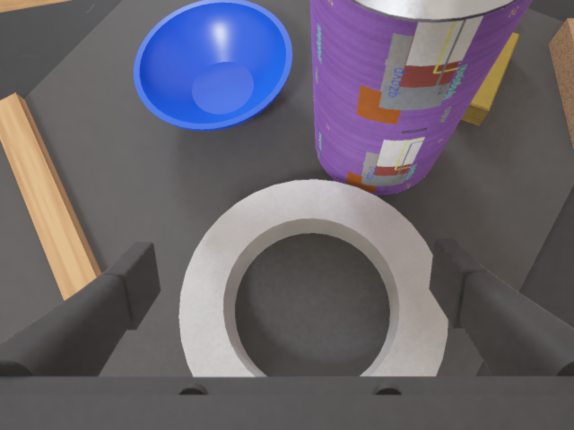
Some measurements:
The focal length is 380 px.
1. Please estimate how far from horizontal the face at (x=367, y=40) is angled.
~90°.
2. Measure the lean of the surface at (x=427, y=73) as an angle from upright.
~0°.
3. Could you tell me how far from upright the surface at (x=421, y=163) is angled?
~0°.
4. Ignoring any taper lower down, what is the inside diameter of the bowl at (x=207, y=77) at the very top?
~0.081 m.
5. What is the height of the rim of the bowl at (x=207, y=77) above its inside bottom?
~0.024 m.
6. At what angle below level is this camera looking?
~70°.
